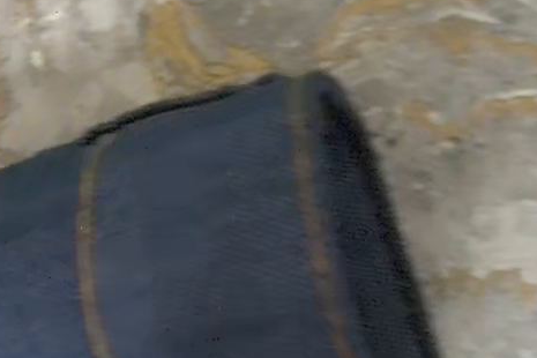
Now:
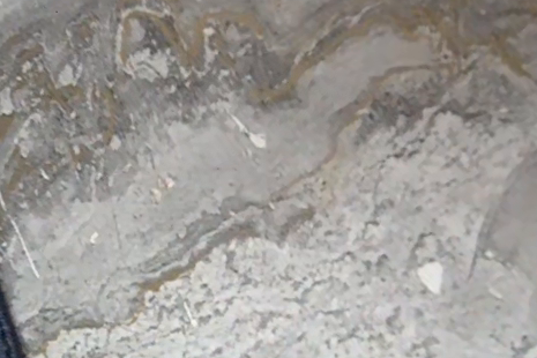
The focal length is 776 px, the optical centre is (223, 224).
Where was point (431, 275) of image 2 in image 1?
out of view
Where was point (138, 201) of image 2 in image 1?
out of view
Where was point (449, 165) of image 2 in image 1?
out of view
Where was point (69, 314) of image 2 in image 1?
out of view
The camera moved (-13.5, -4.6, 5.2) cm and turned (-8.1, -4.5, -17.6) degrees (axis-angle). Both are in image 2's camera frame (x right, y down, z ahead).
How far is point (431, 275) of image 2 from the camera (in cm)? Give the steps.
Same point in image 1: out of view, so can't triangulate
Depth ≈ 16.3 cm
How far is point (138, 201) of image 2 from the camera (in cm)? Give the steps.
Same point in image 1: out of view, so can't triangulate
Depth ≈ 19.1 cm
